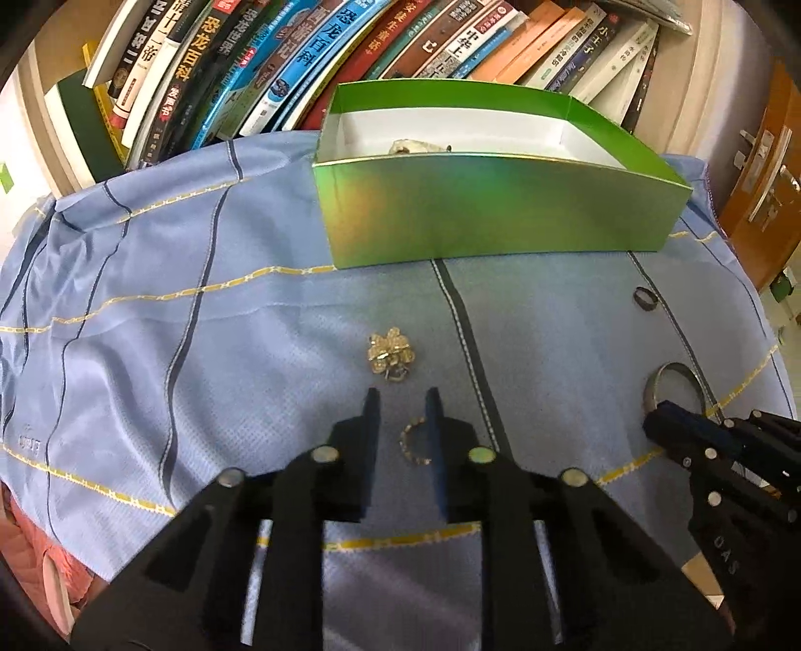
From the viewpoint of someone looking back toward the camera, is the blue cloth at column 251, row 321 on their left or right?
right

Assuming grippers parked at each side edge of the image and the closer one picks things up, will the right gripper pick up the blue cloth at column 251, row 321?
no

